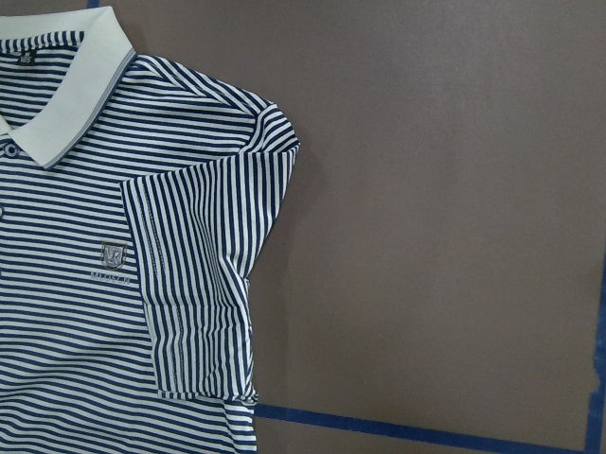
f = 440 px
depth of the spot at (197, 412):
314 millimeters.
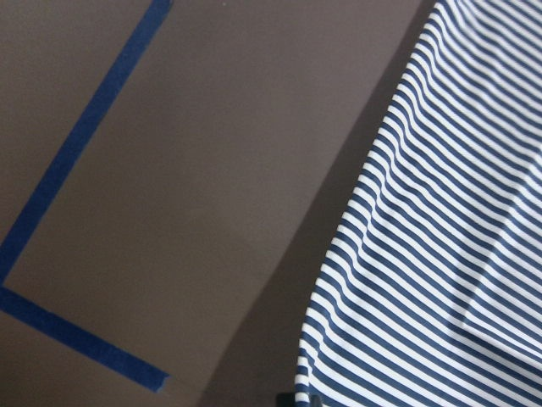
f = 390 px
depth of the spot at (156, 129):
194 millimeters.
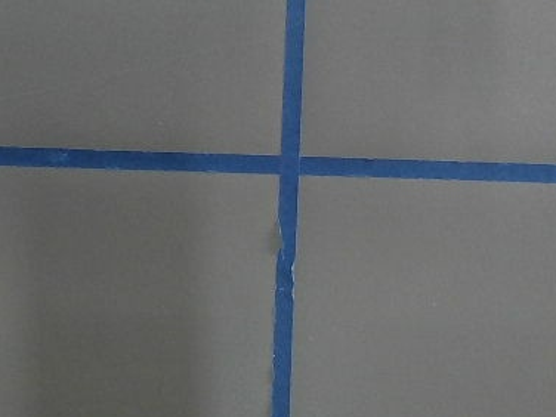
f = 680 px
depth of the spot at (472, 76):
353 millimeters.
